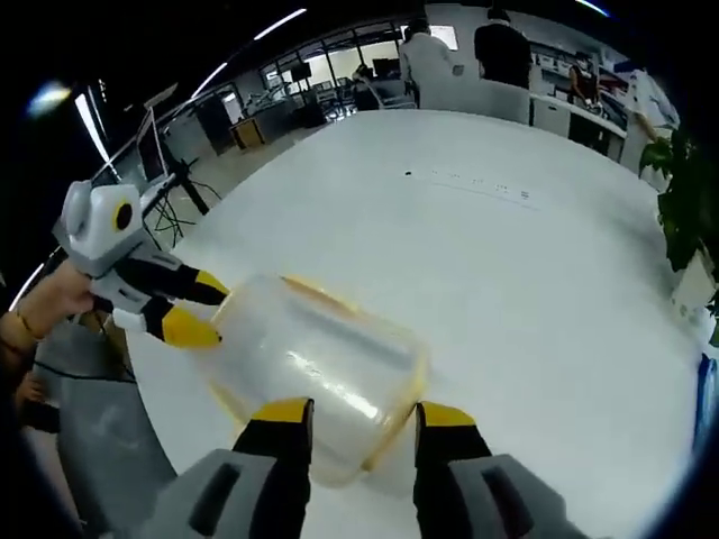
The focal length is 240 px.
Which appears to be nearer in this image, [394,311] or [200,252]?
[394,311]

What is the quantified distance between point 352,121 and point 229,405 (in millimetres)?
967

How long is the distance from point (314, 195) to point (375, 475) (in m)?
0.430

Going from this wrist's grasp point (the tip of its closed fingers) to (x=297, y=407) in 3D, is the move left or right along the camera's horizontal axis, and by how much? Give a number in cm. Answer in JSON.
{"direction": "left", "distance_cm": 3.9}

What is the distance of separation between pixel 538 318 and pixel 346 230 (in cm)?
26.5

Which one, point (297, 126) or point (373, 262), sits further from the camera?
point (297, 126)

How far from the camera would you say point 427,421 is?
0.085 meters

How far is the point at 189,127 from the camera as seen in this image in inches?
131.02

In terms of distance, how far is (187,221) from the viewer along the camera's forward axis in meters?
2.222

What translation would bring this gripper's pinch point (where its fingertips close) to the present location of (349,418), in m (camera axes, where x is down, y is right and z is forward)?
(0.045, -0.019, 0.036)

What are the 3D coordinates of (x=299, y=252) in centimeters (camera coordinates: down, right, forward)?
(-5.1, -8.5, 32.0)

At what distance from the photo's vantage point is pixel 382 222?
318 mm

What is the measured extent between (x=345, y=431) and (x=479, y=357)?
5.09 inches

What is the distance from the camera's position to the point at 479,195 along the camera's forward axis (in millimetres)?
318

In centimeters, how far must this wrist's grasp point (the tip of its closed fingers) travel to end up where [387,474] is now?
9.3

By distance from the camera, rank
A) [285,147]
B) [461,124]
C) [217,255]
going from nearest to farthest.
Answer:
[217,255] → [461,124] → [285,147]

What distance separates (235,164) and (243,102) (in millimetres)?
2390

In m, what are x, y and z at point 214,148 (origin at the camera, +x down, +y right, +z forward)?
(-3.294, -3.439, 4.074)

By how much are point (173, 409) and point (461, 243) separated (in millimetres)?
427

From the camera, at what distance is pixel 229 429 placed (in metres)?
0.186

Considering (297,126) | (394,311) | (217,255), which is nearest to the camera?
(394,311)

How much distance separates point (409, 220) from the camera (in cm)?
31.1

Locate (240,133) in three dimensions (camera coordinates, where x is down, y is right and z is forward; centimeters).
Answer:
(-305.0, -233.5, 347.4)

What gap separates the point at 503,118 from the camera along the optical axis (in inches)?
23.06

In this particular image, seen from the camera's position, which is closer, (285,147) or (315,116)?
(285,147)

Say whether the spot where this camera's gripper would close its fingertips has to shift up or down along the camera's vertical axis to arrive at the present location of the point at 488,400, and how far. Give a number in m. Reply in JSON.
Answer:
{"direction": "down", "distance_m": 0.038}

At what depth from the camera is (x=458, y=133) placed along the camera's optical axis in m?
0.512
